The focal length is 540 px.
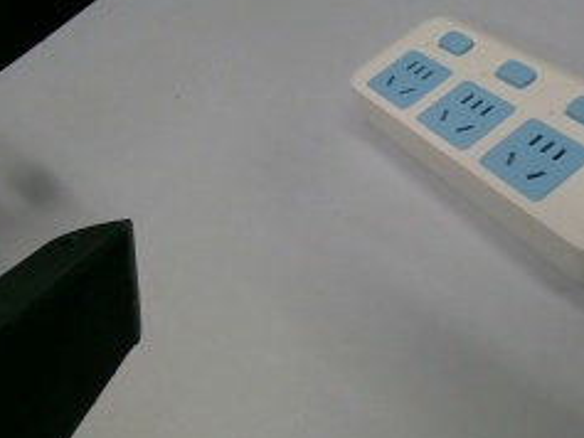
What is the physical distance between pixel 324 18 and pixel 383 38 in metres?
0.060

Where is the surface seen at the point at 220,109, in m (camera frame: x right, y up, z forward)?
(-0.047, 0.075, 0.366)

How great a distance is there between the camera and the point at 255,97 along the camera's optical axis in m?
0.358

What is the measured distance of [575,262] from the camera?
0.197 meters

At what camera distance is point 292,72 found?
36.0cm

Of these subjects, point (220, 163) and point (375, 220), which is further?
point (220, 163)

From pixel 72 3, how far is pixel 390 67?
46.5 cm

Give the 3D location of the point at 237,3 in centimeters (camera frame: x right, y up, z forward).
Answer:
(-4.4, 17.9, 44.1)

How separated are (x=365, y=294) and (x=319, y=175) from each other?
80 mm

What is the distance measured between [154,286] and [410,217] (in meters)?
0.142

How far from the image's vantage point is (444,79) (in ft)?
0.854

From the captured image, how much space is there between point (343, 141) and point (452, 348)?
137 mm

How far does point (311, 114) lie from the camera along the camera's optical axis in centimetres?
32.7

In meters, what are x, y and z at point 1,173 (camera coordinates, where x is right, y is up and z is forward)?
(-0.219, 0.035, 0.425)

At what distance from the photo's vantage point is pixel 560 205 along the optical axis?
0.199 metres

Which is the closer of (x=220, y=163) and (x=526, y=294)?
(x=526, y=294)

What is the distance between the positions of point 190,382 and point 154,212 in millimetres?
116

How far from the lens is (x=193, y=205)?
322 mm

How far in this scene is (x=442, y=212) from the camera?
251mm

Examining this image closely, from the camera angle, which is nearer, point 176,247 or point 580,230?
point 580,230

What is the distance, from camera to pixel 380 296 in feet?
0.784

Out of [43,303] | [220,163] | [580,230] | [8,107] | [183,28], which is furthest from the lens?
[8,107]

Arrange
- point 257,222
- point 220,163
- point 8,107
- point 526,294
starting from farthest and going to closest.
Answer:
point 8,107 → point 220,163 → point 257,222 → point 526,294
